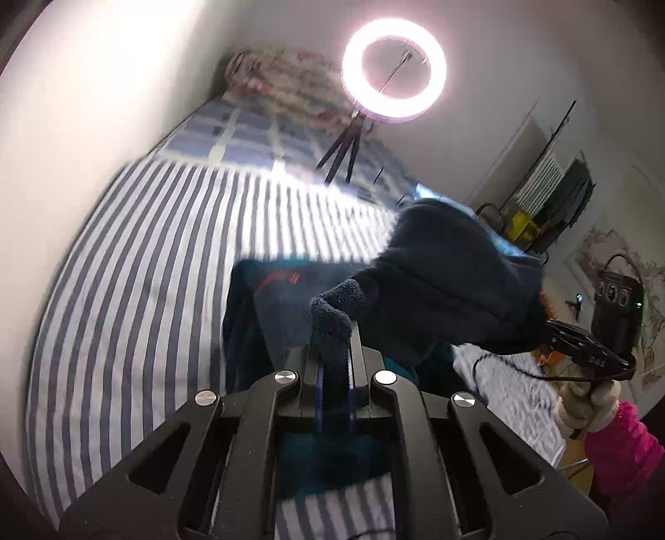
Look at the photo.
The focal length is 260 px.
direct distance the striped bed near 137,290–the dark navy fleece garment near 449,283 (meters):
0.31
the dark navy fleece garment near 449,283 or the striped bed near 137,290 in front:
dark navy fleece garment
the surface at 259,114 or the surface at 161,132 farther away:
surface at 259,114
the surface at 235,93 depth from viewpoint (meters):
0.81
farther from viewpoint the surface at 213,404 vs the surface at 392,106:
surface at 392,106
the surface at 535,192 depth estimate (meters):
1.71
